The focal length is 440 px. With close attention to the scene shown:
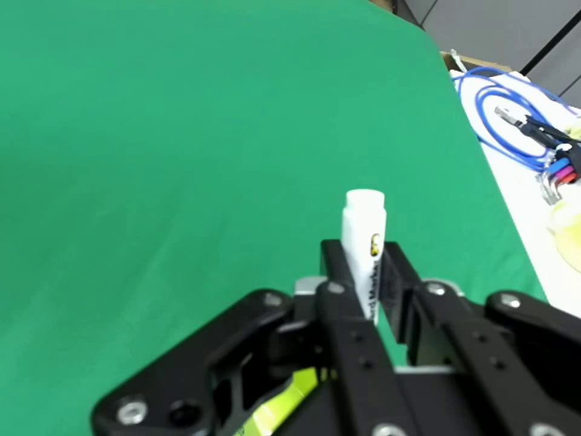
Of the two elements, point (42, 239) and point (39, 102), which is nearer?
point (42, 239)

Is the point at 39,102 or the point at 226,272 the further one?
the point at 39,102

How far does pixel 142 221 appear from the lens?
40.2cm

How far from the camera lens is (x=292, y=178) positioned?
501 millimetres

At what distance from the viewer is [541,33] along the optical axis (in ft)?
5.94

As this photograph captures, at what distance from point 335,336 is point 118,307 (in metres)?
0.29

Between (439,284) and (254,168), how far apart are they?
374 mm

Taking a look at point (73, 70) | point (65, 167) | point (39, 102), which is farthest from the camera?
point (73, 70)

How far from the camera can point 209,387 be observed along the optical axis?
9.0 centimetres

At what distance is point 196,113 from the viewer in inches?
19.83

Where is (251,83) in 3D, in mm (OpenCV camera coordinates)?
(-50, -173, 570)

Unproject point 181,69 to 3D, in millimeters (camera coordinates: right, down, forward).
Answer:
(-133, -179, 537)

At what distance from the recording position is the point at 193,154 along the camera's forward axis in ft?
1.54

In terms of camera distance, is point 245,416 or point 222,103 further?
point 222,103

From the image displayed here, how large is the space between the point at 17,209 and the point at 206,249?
160 millimetres

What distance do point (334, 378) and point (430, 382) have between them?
0.02m

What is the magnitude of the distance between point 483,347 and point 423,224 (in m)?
0.46

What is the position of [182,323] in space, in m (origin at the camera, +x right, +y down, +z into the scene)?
(-0.089, 0.087, 0.363)

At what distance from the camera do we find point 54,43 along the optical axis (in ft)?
1.59

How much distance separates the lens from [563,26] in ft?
5.66

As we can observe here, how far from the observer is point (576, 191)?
0.73 metres

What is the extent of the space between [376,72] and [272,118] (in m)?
0.24

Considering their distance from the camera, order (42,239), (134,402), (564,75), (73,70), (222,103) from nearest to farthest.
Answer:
(134,402) < (42,239) < (73,70) < (222,103) < (564,75)
